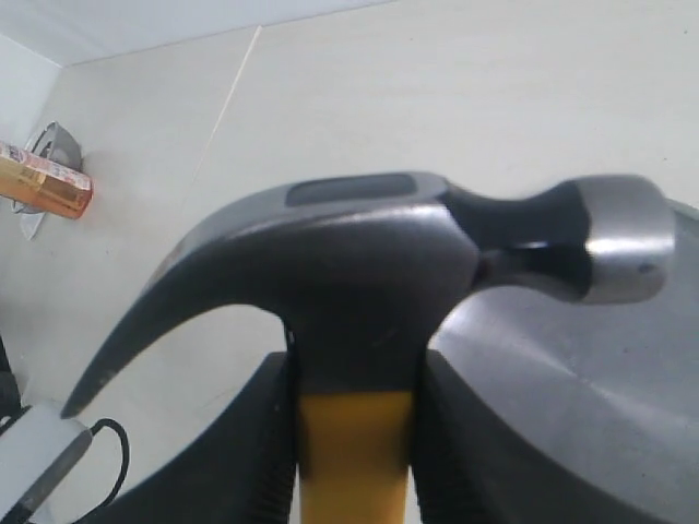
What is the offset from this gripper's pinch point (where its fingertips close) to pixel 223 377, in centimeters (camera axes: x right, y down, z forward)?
(-12.8, 10.5, 42.9)

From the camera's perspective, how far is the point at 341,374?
0.101 meters

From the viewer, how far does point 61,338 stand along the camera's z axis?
0.837m

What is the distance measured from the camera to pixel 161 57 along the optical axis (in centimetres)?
105.5

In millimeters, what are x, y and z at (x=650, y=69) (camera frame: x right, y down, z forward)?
(189, -107, 341)

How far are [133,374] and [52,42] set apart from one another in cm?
80.9

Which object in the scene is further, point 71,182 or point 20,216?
point 20,216

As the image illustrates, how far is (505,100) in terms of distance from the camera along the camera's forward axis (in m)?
0.418

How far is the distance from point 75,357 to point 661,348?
0.745 metres

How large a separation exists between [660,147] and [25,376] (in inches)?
37.18

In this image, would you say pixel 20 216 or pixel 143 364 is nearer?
pixel 143 364

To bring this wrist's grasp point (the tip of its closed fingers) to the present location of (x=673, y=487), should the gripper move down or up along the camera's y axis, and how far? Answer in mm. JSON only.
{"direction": "down", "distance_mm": 81}

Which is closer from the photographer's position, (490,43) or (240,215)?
(240,215)

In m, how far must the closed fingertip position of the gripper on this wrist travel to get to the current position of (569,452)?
0.223

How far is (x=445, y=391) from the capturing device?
95mm

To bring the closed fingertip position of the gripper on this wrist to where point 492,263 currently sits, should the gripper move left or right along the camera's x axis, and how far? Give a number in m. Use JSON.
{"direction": "right", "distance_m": 0.023}

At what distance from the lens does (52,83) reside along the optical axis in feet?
4.216

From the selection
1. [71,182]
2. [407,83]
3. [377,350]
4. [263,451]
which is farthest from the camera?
[71,182]

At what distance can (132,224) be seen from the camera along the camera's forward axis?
81.9 cm

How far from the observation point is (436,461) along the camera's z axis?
0.091 m

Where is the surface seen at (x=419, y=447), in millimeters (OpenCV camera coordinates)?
(14, 40, 103)

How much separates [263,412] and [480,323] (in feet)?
0.928

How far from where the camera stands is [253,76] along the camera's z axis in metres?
0.771

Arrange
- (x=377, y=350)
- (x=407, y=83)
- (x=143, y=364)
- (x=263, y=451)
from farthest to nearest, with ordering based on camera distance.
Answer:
(x=143, y=364) > (x=407, y=83) > (x=377, y=350) > (x=263, y=451)

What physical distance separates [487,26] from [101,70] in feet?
3.247

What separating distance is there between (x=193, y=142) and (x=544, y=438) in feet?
2.096

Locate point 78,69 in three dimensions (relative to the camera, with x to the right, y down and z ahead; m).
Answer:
(-0.627, -0.398, 1.264)
